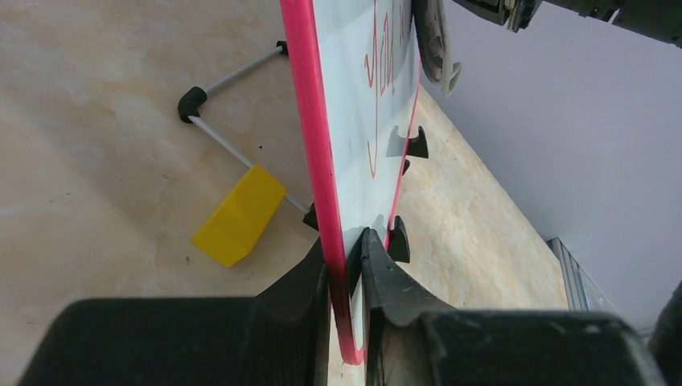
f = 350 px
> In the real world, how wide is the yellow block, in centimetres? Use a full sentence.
The real width of the yellow block is roughly 2.6 cm.
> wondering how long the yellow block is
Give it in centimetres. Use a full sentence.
From one end to the other, the yellow block is roughly 5.7 cm.
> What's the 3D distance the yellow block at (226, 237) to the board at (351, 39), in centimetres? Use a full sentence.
In the real scene, the yellow block at (226, 237) and the board at (351, 39) are separated by 11.1 cm, point to point.
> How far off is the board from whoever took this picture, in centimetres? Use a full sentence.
The distance from the camera to the board is 10.6 cm.
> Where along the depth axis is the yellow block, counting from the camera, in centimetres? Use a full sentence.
As far as I can tell, the yellow block is 17.0 cm from the camera.
